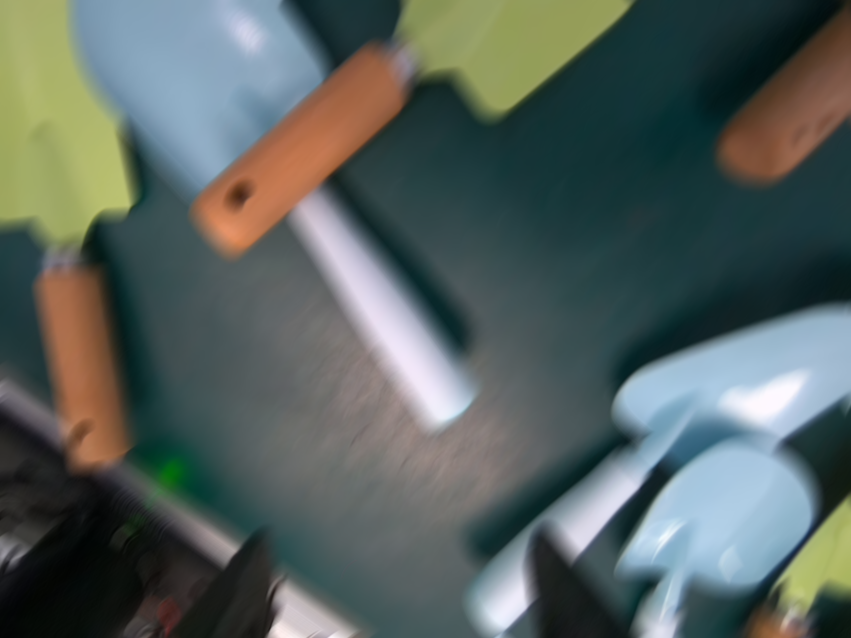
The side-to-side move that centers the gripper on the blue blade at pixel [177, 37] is 0.079 metres to the left.
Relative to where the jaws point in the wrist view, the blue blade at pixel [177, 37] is 0.100 metres up.
